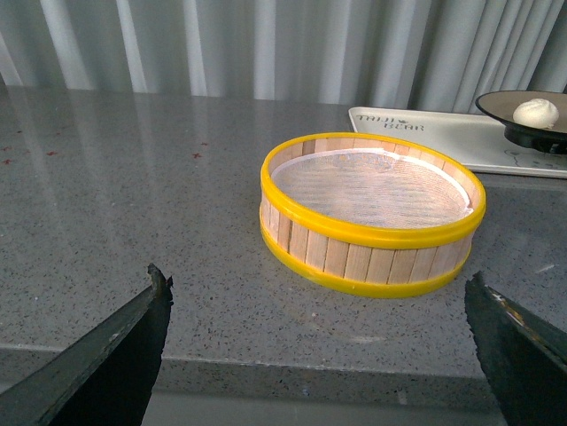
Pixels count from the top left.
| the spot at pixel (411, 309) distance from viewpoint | 29.1cm |
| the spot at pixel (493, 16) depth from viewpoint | 68.7cm |
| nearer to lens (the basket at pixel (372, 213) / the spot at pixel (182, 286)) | the spot at pixel (182, 286) |
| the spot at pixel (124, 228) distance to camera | 36.6cm |
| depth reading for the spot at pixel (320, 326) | 27.2cm |
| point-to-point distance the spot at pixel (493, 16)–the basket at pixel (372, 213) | 59.9cm |
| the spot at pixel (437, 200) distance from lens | 39.3cm |
